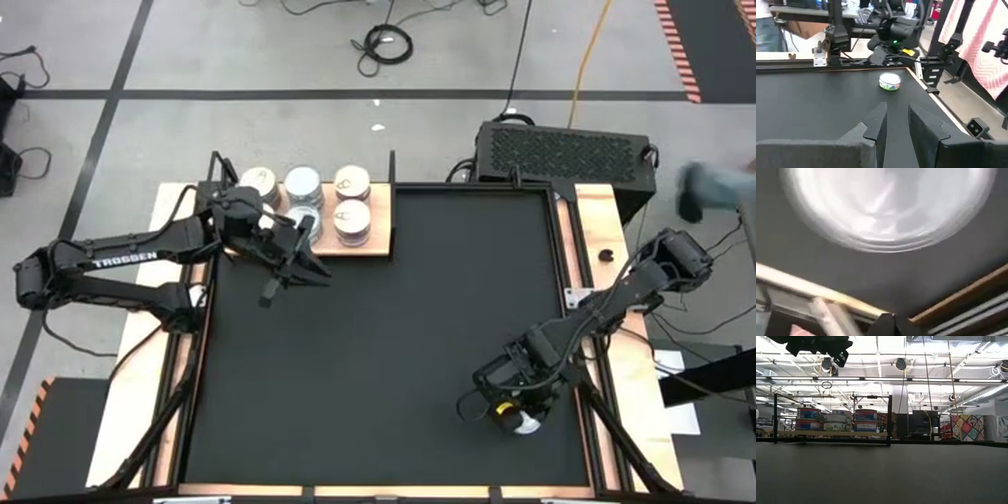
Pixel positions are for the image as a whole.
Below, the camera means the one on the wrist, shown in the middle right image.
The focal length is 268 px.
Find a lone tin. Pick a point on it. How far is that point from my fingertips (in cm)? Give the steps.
Where the fingertips would meet: at (893, 323), depth ≈ 10.9 cm
Lone tin: at (888, 182), depth ≈ 15.3 cm
Forward = object depth − fingertip depth = 15.3 − 10.9 = 4.4 cm
Right of the fingertips ≈ 0.2 cm
Down from the fingertips ≈ -7.4 cm
Distance = √(forward² + right² + down²) = √(4.4² + 0.2² + (-7.4)²) = 8.6 cm
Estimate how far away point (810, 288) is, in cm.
25.3
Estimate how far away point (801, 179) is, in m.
0.154
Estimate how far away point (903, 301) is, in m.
0.262
